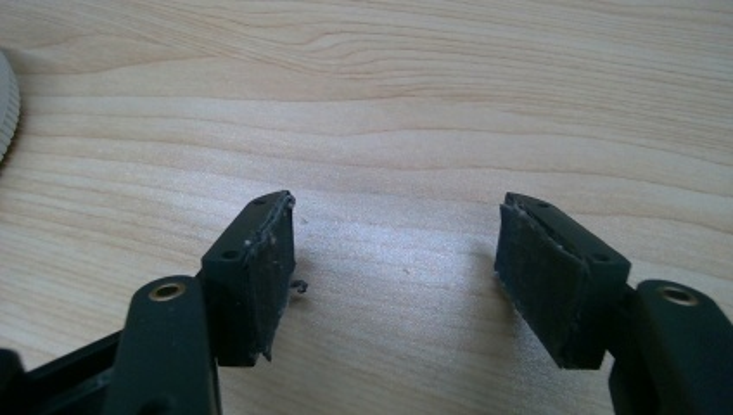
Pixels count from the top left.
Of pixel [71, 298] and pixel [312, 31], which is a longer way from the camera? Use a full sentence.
Comparing how far pixel [71, 298] and pixel [312, 31] are from the camera, the farther is pixel [312, 31].

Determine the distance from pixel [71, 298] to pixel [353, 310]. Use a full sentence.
Measured point to point, pixel [71, 298] and pixel [353, 310] are 0.077 m apart.

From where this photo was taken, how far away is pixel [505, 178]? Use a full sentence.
The image puts pixel [505, 178] at a depth of 0.122 m.

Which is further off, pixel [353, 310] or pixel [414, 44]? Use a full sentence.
Measured from the camera, the farther of pixel [353, 310] and pixel [414, 44] is pixel [414, 44].

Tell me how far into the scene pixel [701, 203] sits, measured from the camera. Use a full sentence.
Pixel [701, 203] sits 0.118 m from the camera.

